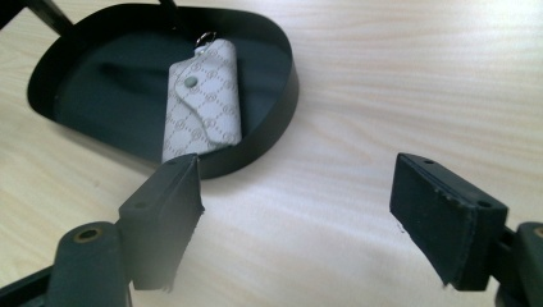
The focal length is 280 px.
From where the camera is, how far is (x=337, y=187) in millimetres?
180

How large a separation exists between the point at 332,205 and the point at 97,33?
34.2 cm

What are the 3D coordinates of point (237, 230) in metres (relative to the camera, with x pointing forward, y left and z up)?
(0.184, 0.022, -0.052)

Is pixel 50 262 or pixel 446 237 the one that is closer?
pixel 446 237

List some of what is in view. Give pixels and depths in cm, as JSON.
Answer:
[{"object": "tray", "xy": [282, 109], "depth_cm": 19.5}]

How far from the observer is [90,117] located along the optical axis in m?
0.280

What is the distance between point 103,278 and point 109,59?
333 mm

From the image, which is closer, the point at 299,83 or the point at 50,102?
the point at 299,83

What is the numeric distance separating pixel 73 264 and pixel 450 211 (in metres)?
0.087

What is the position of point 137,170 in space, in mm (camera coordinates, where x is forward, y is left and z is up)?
(230, 111, -15)

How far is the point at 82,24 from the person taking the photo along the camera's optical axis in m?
0.318

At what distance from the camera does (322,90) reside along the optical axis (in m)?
0.219

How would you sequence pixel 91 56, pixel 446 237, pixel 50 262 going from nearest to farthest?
pixel 446 237
pixel 50 262
pixel 91 56

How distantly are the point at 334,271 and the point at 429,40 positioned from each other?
18.6 cm

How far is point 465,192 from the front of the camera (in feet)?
0.236

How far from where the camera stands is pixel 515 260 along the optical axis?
0.061 meters

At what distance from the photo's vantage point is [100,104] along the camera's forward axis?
0.933ft

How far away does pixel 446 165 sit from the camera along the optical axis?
0.169 meters
